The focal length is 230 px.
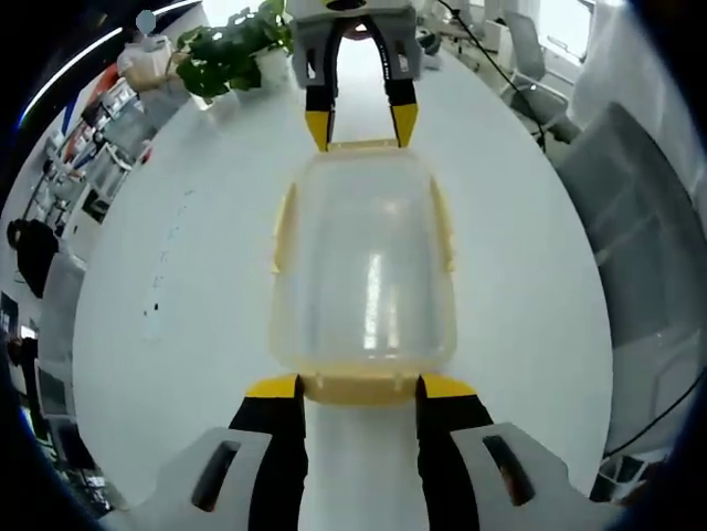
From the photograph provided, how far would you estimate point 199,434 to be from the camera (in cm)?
16.2

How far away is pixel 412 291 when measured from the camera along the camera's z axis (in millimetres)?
196

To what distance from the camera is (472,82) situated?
0.368 m

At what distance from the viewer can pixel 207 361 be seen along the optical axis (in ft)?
0.647

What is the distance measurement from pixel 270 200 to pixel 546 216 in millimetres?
346

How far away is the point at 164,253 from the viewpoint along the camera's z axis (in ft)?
0.889

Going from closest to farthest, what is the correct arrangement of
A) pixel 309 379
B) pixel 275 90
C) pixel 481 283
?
pixel 309 379, pixel 481 283, pixel 275 90

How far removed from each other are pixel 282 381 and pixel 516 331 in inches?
7.72

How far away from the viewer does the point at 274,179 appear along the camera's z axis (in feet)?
0.943

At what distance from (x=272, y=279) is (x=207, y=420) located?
0.178 m

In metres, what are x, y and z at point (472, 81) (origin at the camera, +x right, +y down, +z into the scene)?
(0.264, -0.432, 0.371)

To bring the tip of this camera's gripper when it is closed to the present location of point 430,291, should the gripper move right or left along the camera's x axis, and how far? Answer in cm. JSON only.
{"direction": "right", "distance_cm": 6.4}

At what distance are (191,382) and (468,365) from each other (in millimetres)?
284

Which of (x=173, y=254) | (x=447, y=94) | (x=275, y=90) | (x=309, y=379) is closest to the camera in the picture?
(x=309, y=379)

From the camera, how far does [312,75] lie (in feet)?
0.449

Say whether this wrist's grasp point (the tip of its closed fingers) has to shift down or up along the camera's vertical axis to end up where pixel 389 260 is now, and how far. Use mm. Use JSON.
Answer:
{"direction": "up", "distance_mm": 56}

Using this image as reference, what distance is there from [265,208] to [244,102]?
451mm

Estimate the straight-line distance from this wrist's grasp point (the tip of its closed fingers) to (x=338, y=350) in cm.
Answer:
6.1

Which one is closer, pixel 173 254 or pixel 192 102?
pixel 173 254

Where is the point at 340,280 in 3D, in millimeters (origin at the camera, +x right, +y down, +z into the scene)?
(-16, 12, 208)

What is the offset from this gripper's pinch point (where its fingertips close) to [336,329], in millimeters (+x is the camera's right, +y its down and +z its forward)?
(-17, 2, 67)

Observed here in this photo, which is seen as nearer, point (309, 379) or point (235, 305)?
point (309, 379)

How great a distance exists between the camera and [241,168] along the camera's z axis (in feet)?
1.031

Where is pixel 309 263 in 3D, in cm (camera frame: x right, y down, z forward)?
(-4.7, -0.2, 22.1)

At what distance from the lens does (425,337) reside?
7.13 inches

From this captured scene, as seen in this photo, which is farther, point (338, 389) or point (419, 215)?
point (419, 215)

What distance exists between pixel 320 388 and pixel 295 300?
0.116m
